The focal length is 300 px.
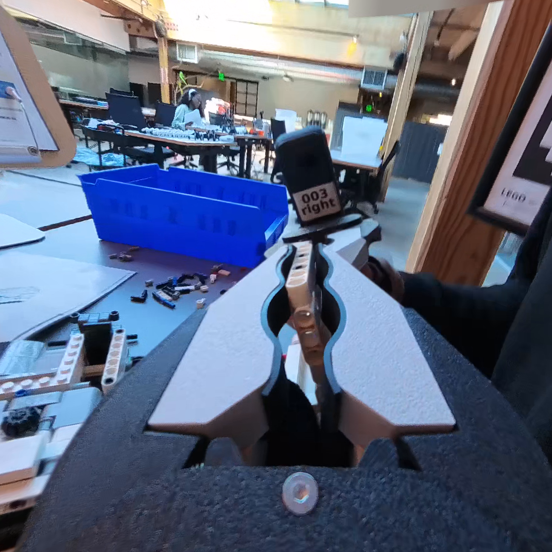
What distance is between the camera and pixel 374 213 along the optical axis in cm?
424.7

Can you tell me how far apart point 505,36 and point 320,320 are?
2.584ft

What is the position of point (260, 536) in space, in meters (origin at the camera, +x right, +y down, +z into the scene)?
(-0.002, 0.038, 0.045)

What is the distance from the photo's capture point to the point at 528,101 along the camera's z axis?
0.47m

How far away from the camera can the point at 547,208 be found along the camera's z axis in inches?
11.71

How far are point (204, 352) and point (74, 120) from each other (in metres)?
6.05

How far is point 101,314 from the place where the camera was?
0.31 metres

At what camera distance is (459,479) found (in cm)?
5.1

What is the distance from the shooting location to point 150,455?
0.06m

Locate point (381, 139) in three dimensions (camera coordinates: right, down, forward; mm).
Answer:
(1319, -1679, 3664)

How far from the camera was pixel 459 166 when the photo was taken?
0.66 meters

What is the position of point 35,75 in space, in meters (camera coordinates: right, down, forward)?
(-0.347, -0.294, 0.490)

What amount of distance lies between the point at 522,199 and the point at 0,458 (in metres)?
0.69

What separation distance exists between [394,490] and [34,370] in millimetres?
227

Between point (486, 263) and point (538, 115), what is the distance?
0.36 meters

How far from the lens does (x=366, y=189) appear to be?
3425mm

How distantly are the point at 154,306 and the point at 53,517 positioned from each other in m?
0.34

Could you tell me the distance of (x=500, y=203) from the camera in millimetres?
532
